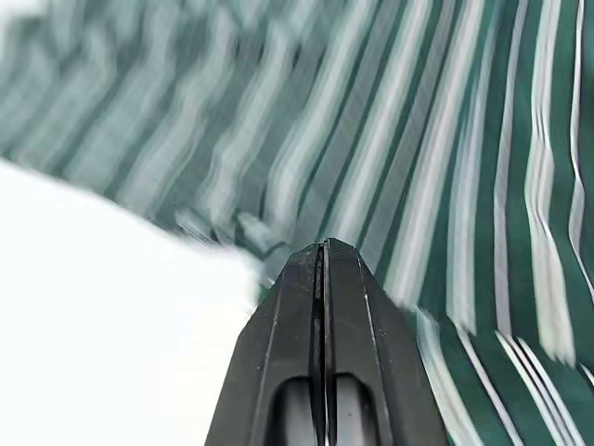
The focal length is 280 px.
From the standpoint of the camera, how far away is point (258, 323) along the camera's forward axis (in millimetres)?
63

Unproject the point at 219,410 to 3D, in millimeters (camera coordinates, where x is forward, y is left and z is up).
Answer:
(53, 16, -32)

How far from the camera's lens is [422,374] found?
0.055 metres

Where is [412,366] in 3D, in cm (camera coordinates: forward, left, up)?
(5.5, -2.1, -2.5)

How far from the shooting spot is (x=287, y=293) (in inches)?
2.67

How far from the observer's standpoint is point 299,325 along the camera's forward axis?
0.061 metres

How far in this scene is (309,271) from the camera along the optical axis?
7.4 cm

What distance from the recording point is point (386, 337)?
0.192 feet

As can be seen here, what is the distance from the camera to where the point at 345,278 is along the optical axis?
2.76 inches

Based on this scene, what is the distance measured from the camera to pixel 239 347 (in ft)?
0.195

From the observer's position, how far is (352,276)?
71 mm
